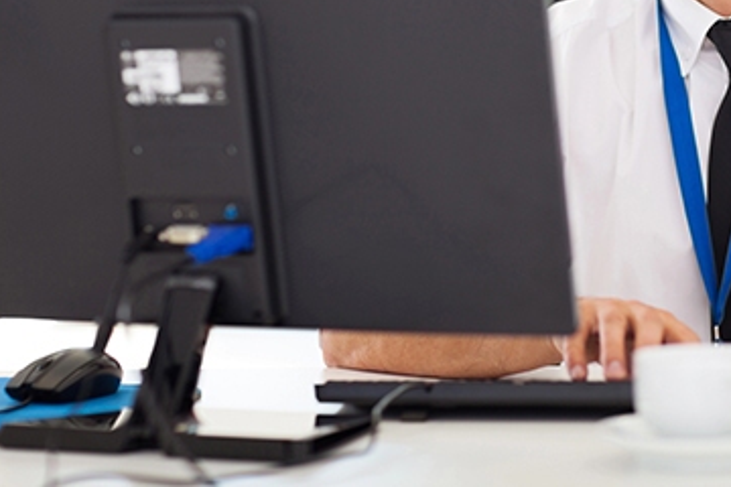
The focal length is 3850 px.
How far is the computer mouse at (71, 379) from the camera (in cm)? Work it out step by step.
Opposite edges: (7, 382), (122, 369)
Physical size ≈ 8.1 cm
Size in the image = √((122 − 7)² + (382 − 369)²) = 116 px
Distance from the camera = focal length × physical size / size in the image = 3850 × 8.1 / 116 = 268.8 cm
